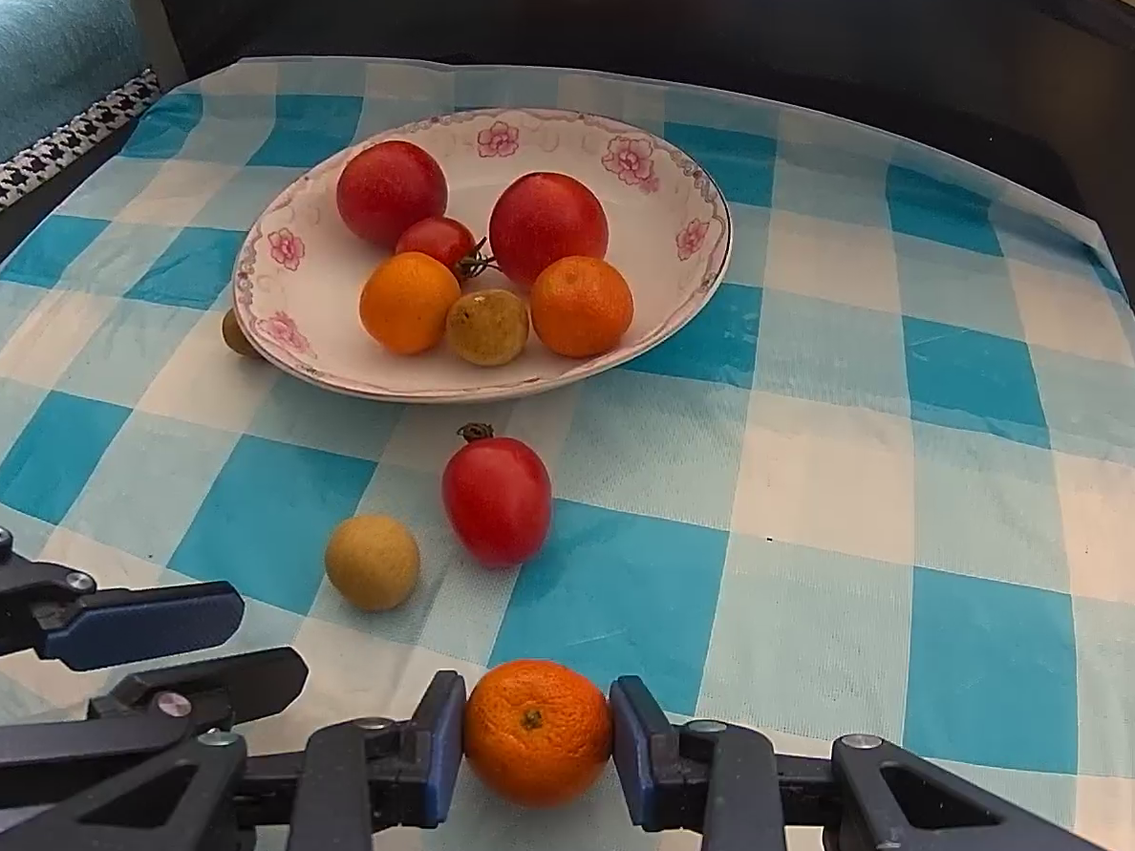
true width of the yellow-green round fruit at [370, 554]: 2.6 cm
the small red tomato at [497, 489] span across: 3.2 cm
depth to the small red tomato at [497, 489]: 18.8 cm
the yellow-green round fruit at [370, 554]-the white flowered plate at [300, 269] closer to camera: the yellow-green round fruit
